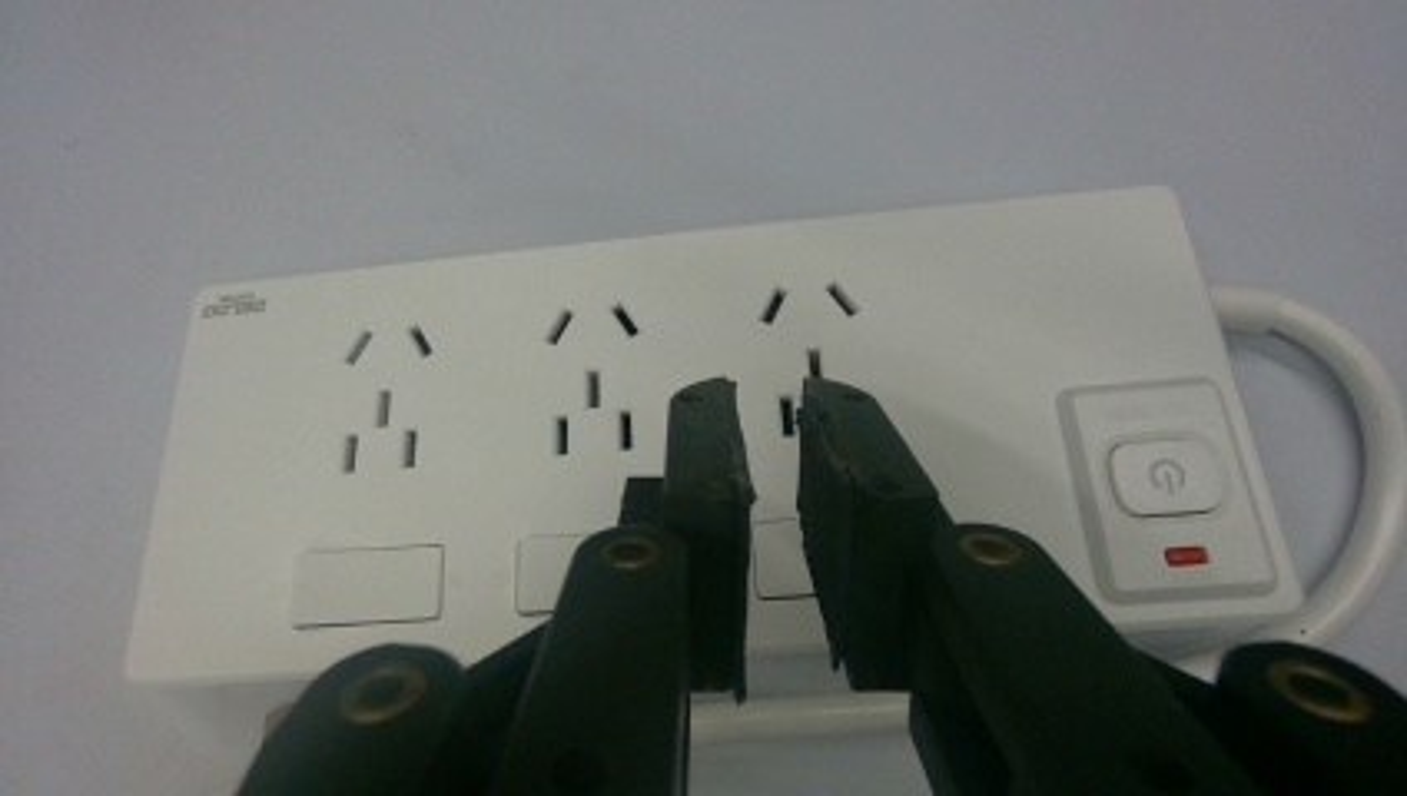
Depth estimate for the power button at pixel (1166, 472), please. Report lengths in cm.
12.5 centimetres
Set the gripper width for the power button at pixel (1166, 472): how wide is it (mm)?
18 millimetres
